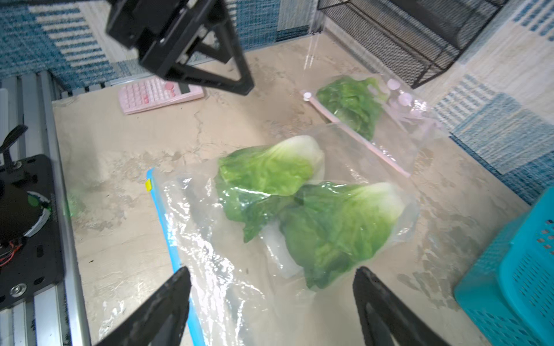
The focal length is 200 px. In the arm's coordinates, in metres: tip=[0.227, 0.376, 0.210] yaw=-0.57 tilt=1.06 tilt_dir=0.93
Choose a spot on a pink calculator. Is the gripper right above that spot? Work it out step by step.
Pink calculator: at (149, 94)
Spot straight below the gripper: (256, 301)
Gap right in the image ≈ -0.237 m
Gap up in the image ≈ 0.327 m
Image right, in the arm's axes = (cos(yaw), sin(yaw)) = (cos(-0.57), sin(-0.57)) = (0.842, -0.540)
Image up, in the arm's axes = (-sin(yaw), cos(yaw)) = (0.540, 0.842)
Move = gap right × image right + gap up × image up = -0.237 × (0.842, -0.540) + 0.327 × (0.540, 0.842) = (-0.023, 0.403) m
New position = tip + move = (0.227, 0.376) + (-0.023, 0.403) = (0.204, 0.779) m
Length of the move = √((-0.023)² + 0.403²) = 0.404 m
Lined up (within 0.02 m)? 0.404 ≥ 0.02, so no
